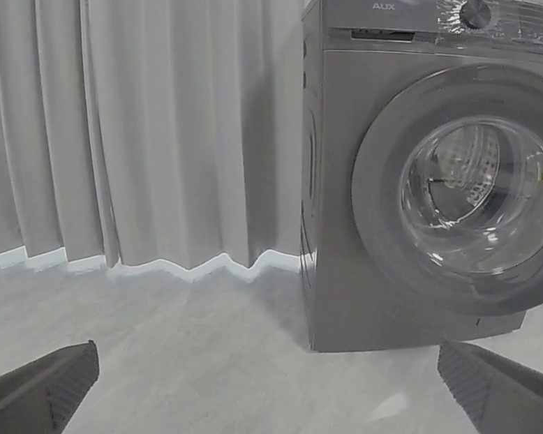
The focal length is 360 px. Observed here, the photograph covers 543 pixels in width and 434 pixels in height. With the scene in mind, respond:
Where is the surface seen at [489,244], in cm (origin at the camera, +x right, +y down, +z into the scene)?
(50.8, 7.6, 78.1)

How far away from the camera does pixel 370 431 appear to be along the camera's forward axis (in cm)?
69.7

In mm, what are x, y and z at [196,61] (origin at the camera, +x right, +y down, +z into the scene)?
(-220, -451, 978)

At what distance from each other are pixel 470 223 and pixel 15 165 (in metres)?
1.415

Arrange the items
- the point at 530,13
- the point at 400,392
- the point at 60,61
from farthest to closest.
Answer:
the point at 60,61 > the point at 400,392 > the point at 530,13

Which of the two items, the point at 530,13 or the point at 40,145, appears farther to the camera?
the point at 40,145

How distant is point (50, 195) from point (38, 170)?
100 millimetres

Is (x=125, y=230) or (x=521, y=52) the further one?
(x=125, y=230)

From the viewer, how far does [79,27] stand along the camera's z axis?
0.936 metres

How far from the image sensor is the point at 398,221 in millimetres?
742

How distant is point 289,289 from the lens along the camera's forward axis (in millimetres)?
1175

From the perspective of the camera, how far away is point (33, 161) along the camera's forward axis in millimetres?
1117

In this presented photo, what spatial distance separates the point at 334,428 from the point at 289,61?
0.965 m

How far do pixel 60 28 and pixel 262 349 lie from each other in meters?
1.118

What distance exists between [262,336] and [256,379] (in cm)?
15.3

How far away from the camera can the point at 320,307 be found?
0.835 meters

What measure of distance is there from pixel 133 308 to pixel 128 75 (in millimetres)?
720

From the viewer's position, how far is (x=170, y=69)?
95.6 centimetres

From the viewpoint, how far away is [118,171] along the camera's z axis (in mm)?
1106

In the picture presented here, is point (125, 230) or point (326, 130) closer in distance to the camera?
point (326, 130)

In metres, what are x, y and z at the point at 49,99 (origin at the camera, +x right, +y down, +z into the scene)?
(-0.717, -0.363, 1.008)

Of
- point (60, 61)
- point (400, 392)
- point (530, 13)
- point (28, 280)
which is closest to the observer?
point (530, 13)

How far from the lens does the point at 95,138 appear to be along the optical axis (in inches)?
41.24
